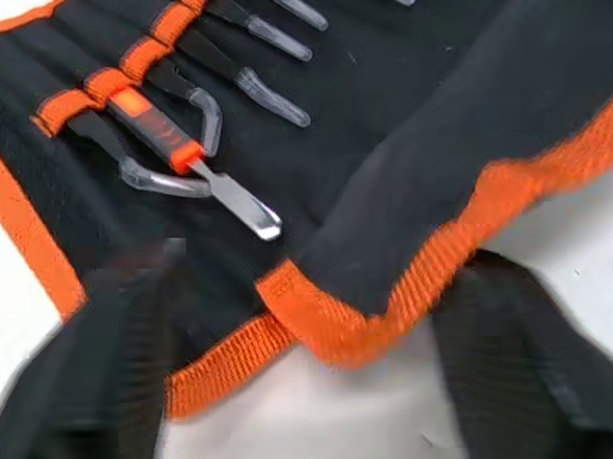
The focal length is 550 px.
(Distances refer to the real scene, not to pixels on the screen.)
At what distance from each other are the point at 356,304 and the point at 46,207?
8.3 cm

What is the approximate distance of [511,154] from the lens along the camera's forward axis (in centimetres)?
9.7

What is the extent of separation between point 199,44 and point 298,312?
8.9 centimetres

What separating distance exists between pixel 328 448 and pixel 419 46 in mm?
96

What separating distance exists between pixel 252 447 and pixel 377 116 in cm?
7.9

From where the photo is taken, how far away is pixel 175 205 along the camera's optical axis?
0.13m

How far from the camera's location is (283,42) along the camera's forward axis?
147mm

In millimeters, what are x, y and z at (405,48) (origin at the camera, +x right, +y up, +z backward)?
(25, 46, -140)

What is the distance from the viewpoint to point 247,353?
0.11 metres

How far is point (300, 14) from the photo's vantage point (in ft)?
0.49

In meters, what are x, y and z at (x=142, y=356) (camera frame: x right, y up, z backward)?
(-0.021, -0.016, -0.068)

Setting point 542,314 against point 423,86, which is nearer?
point 542,314

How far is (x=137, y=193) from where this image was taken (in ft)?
0.43

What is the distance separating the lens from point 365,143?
0.13 metres

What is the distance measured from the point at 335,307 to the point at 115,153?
0.241 feet

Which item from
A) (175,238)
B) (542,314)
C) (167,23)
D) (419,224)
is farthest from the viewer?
(167,23)

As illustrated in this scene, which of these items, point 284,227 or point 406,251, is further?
point 284,227

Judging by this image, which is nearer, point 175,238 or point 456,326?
point 456,326

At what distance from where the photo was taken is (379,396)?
0.370ft

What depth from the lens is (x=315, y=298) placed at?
0.10 metres

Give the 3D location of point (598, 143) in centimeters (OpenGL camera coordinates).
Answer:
(5.0, 1.5, -9.9)

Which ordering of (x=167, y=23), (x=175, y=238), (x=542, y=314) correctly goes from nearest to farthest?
1. (x=542, y=314)
2. (x=175, y=238)
3. (x=167, y=23)

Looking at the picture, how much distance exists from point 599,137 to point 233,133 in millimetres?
82
